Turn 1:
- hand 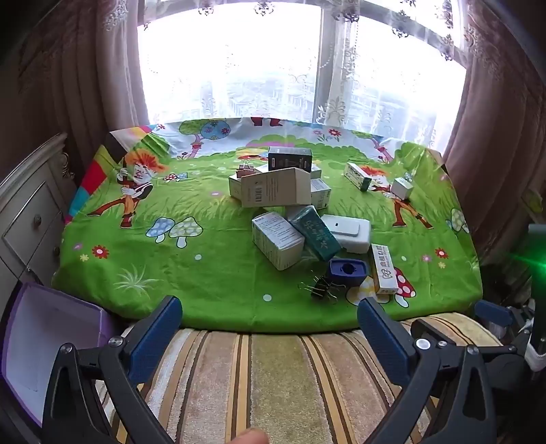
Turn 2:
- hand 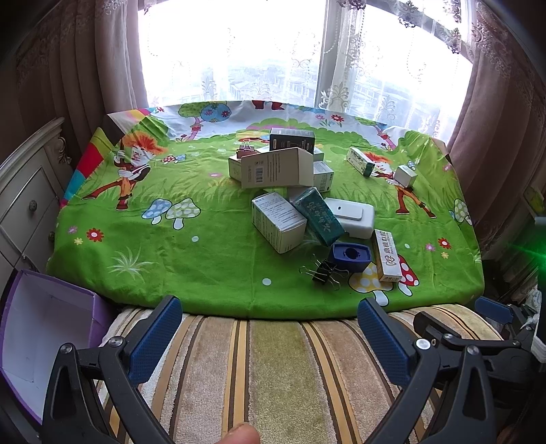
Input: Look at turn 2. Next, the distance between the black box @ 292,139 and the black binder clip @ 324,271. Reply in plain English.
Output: The Euclidean distance from the black box @ 292,139 to the black binder clip @ 324,271 measures 24.9 centimetres.
